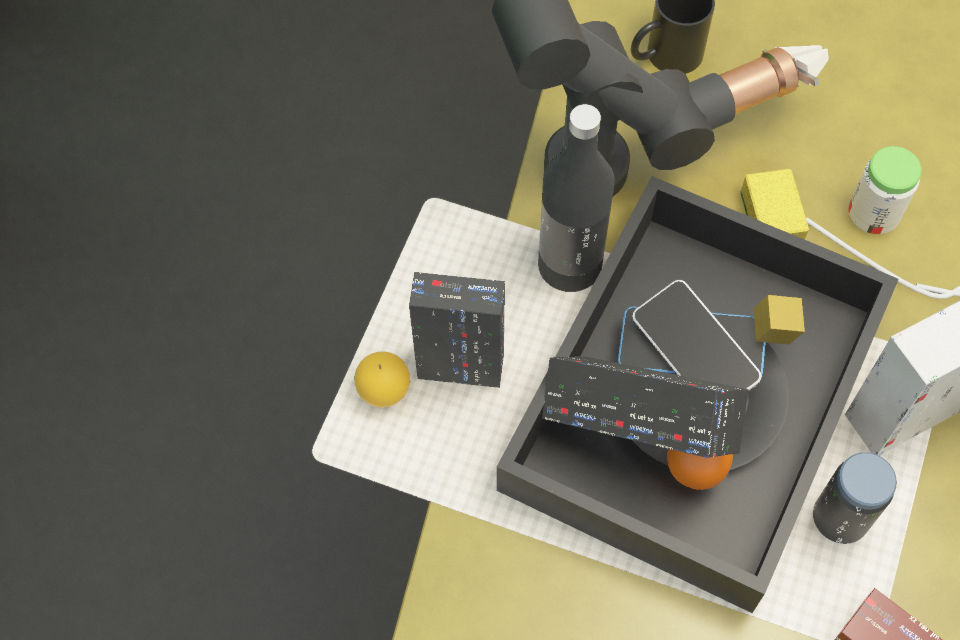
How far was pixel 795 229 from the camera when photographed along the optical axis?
1.609 meters

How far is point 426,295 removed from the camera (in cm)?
141.0

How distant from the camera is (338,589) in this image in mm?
2269

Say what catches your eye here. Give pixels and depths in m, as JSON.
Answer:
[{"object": "mug", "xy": [674, 36], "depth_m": 1.691}, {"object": "sponge", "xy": [775, 201], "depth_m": 1.627}]

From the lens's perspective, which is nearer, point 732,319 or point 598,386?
point 598,386

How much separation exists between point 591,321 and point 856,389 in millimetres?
310

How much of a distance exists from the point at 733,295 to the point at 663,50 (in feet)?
1.097

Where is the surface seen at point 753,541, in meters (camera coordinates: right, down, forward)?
(0.293, 0.237, 1.480)

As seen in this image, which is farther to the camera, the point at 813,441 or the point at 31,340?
the point at 31,340

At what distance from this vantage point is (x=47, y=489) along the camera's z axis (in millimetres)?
2350

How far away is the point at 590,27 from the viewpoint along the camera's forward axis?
1.502 meters

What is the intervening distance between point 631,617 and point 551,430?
0.733 ft

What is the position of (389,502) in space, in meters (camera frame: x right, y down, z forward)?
(-0.153, 0.308, 2.335)

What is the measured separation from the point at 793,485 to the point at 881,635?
0.600ft

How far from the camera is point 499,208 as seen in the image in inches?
101.96

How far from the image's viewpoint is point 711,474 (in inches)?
56.63

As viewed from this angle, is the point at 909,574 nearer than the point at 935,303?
Yes

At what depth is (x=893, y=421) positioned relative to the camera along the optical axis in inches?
56.80
